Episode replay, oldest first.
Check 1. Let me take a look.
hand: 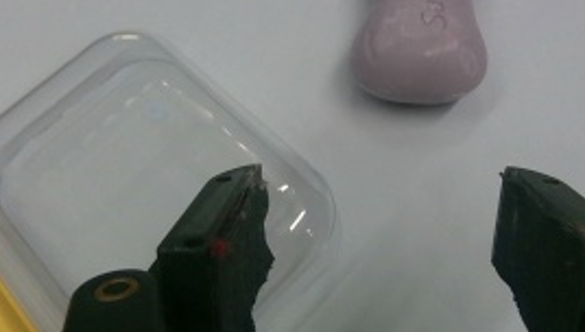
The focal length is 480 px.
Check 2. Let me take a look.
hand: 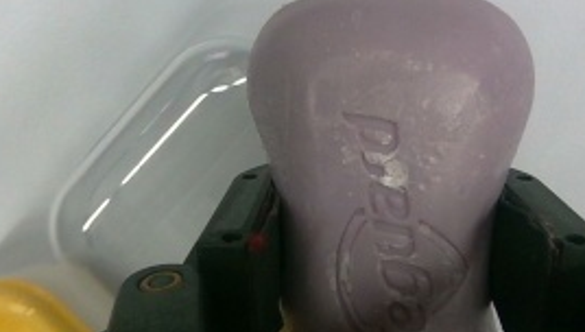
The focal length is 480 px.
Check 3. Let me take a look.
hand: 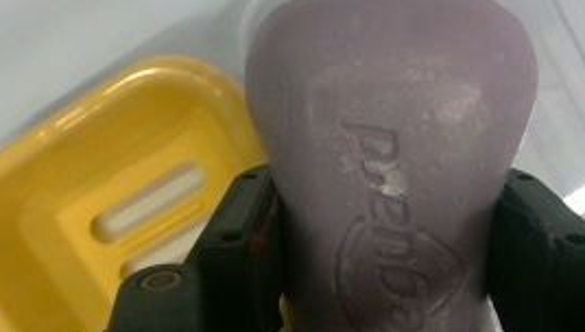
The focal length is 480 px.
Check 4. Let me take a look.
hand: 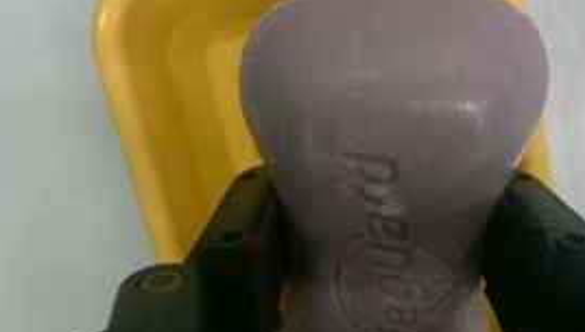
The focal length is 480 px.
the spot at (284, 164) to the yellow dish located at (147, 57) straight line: 5 cm.
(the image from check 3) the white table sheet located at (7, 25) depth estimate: 16 cm.
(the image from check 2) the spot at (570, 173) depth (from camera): 15 cm.
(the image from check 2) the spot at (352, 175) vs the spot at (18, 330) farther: The spot at (18, 330).
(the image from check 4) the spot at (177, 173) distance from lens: 11 cm.
